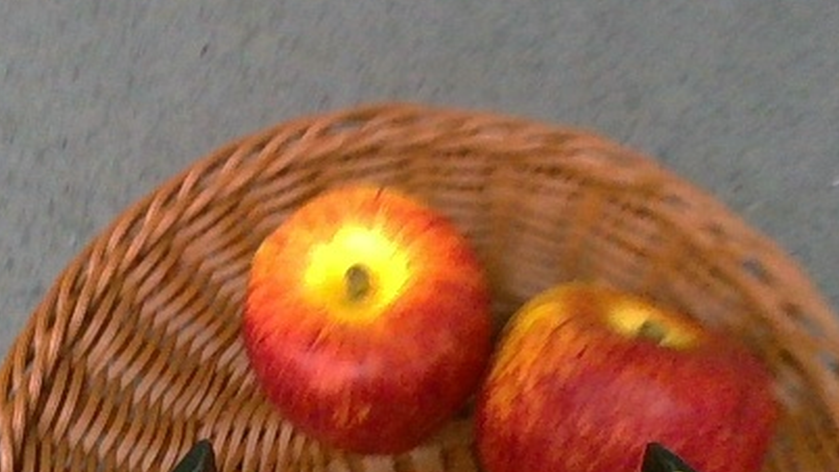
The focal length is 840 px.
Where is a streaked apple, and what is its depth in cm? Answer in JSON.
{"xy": [600, 374], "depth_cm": 18.8}
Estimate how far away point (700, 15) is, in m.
0.348
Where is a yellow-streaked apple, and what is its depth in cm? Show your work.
Position in the image: (368, 331)
Opposite edges: (284, 222), (450, 415)
Size in pixels = √((450 - 284)² + (415 - 222)²) = 255 px
True size ≈ 6.6 cm
Distance = focal length · true size / size in pixels = 840 · 6.6 / 255 = 21.7 cm
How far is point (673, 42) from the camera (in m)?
0.341
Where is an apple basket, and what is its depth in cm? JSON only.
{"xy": [126, 368], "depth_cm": 24.5}
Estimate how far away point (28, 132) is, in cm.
33.3
